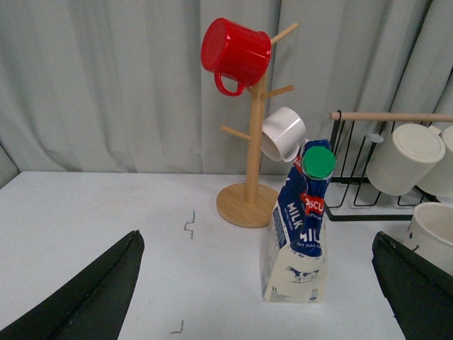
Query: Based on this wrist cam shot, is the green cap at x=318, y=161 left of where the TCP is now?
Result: No.
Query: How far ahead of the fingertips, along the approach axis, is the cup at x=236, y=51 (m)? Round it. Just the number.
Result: 0.30
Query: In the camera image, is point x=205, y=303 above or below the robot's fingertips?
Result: Below.
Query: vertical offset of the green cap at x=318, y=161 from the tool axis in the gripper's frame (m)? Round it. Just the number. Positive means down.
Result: 0.05
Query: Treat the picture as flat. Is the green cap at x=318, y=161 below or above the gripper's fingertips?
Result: Above.
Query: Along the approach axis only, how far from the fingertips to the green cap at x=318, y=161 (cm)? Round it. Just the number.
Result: 16
